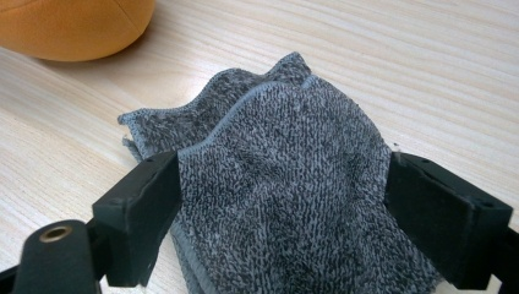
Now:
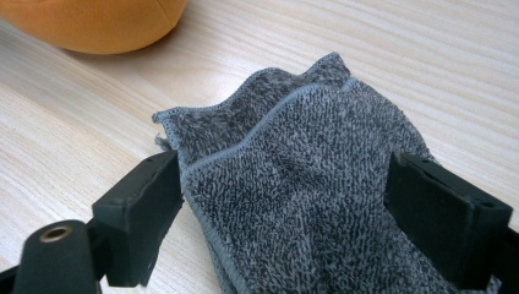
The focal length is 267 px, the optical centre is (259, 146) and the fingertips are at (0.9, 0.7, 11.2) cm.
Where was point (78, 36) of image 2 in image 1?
[44, 43]
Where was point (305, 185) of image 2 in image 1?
[264, 177]
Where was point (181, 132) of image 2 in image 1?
[146, 132]
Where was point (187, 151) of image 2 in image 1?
[152, 150]
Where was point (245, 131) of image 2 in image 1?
[209, 129]
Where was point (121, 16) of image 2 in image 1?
[85, 23]
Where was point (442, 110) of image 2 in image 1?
[399, 103]
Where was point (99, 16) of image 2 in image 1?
[62, 24]
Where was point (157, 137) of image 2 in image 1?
[124, 139]
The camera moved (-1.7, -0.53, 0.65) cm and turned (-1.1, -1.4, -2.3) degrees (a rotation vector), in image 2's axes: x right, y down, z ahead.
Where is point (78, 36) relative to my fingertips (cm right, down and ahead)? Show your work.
Same point in image 1: (44, 43)
Lens distortion: small
With the camera's turn undone = (44, 43) rotated by (1.1, 1.4, 2.3) degrees = (57, 31)
Shift in x = 57 - 78 = -21 px
Pixels from centre = 57 - 259 = -202 px
Depth = (focal length × move right - pixels from centre × move ahead) / shift = (267 × (-1.7) - (-202) × 0.65) / (-21) = (-453.9 - (-131.3)) / (-21) = -322.6 / (-21) = 15.4 cm
Right of the camera = (x - centre x) × depth / focal length = (78 - 259) × 15.4 / 267 = -10.4 cm
Down from the camera = (y - centre y) × depth / focal length = (36 - 146) × 15.4 / 267 = -6.3 cm
Offset = (right, down, depth) - fingertips = (-10.4, -6.3, 15.4) - (0.9, 0.7, 11.2) = (-11.3, -7.0, 4.2) cm
Between the fingers? no
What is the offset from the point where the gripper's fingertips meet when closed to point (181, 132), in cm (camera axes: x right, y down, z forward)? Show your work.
Same point in image 1: (146, 132)
Lens distortion: small
With the camera's turn undone = (146, 132) rotated by (1.1, 1.4, 2.3) degrees = (154, 123)
Shift in x = 154 - 181 = -27 px
Pixels from centre = 154 - 259 = -105 px
Depth = (focal length × move right - pixels from centre × move ahead) / shift = (267 × (-1.7) - (-105) × 0.65) / (-27) = (-453.9 - (-68.25)) / (-27) = -385.65 / (-27) = 14.3 cm
Right of the camera = (x - centre x) × depth / focal length = (181 - 259) × 14.3 / 267 = -4.2 cm
Down from the camera = (y - centre y) × depth / focal length = (132 - 146) × 14.3 / 267 = -0.7 cm
Offset = (right, down, depth) - fingertips = (-4.2, -0.7, 14.3) - (0.9, 0.7, 11.2) = (-5.1, -1.4, 3.1) cm
Between the fingers? no
